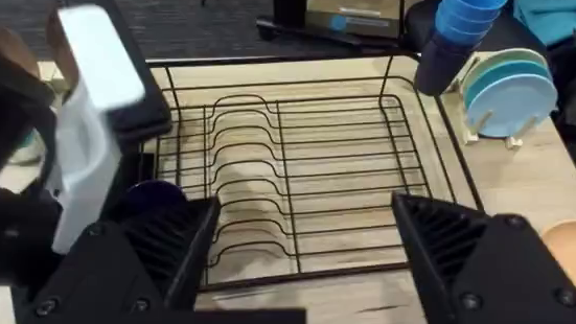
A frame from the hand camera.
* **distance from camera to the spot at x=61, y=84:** 23.2 inches
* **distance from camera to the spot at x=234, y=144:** 22.3 inches
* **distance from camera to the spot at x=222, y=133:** 22.7 inches
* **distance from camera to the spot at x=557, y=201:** 21.2 inches
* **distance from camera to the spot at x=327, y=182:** 21.3 inches
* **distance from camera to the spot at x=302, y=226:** 19.9 inches
